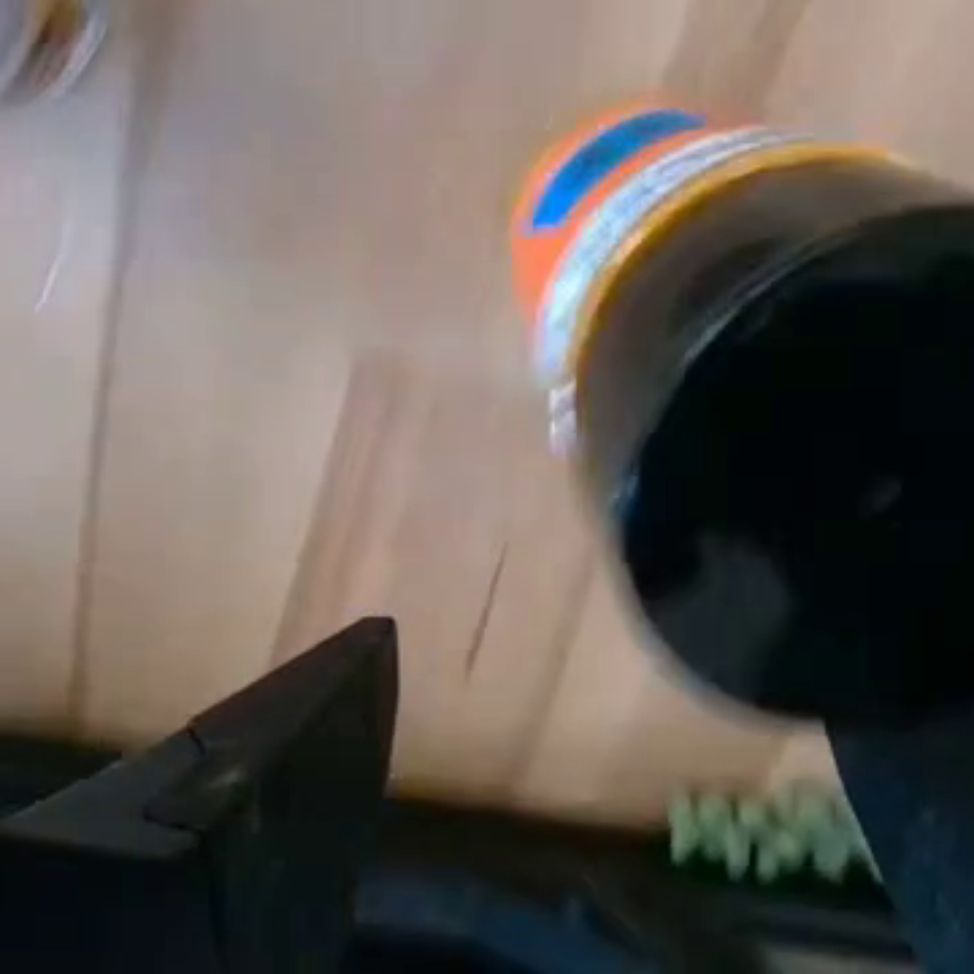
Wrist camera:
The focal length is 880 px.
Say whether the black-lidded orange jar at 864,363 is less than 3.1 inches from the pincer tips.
Yes
